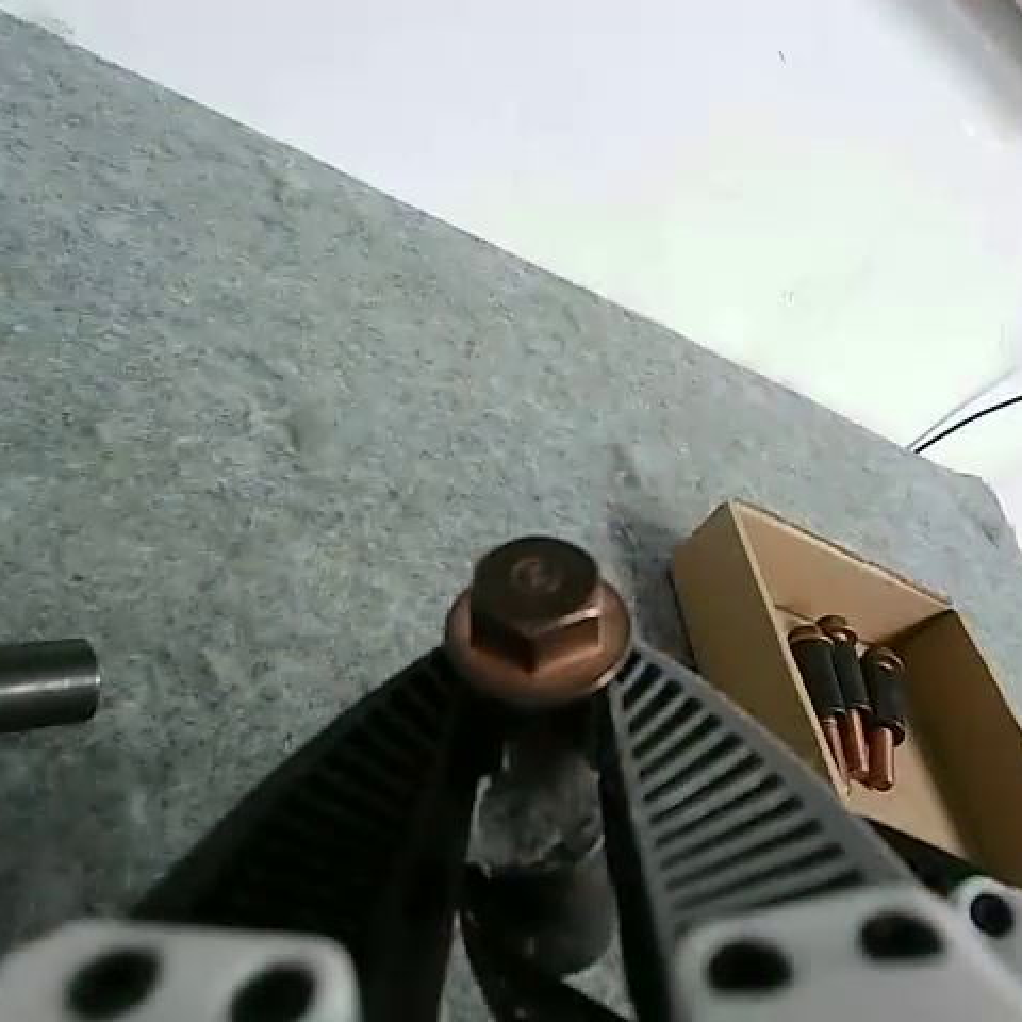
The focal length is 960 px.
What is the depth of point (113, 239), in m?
0.30
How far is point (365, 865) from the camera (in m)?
0.09
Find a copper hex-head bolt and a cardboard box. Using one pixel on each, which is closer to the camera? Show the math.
Copper hex-head bolt: at (537, 633), depth ≈ 11.0 cm
Cardboard box: at (971, 793), depth ≈ 40.2 cm
Compare the depths: 11.0 < 40.2
Answer: copper hex-head bolt
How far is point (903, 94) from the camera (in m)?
0.51
